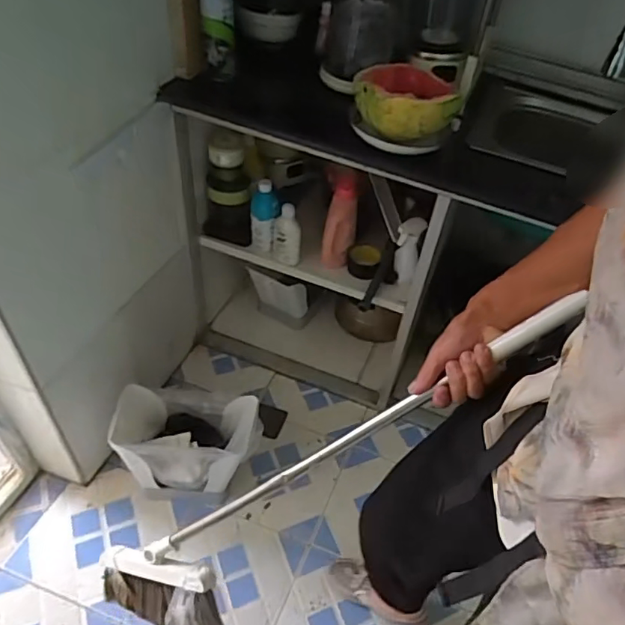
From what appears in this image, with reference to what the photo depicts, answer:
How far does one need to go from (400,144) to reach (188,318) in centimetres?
92.0

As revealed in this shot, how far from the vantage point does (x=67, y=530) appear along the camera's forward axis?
4.106 ft

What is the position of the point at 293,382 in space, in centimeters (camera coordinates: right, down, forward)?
(-4.9, 21.4, 157.9)

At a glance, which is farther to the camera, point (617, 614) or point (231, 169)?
point (231, 169)

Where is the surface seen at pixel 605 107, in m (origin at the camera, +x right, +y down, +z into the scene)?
(0.742, -0.514, 1.287)

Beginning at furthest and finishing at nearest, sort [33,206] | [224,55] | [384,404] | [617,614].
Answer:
[384,404], [33,206], [224,55], [617,614]

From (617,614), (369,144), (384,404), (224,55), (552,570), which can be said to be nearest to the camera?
(617,614)

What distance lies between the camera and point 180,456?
1.178 meters

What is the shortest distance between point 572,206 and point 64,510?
1.407m

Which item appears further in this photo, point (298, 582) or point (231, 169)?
point (231, 169)

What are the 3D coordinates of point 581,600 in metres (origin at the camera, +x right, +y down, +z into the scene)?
(0.160, 0.171, 0.289)

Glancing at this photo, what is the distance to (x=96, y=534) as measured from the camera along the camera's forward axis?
4.104ft

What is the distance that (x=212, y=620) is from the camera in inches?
32.41

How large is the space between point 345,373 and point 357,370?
0.131 ft

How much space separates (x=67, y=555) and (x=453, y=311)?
1.188 metres

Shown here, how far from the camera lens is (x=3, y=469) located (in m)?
1.382

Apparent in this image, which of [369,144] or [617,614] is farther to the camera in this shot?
[369,144]

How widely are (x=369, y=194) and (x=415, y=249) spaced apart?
0.185 metres

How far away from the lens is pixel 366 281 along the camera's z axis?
4.579 feet

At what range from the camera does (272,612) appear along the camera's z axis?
1139mm

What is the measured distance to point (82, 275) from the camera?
1436 millimetres

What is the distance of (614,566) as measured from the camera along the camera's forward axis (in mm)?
259

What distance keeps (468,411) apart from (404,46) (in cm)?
98.8
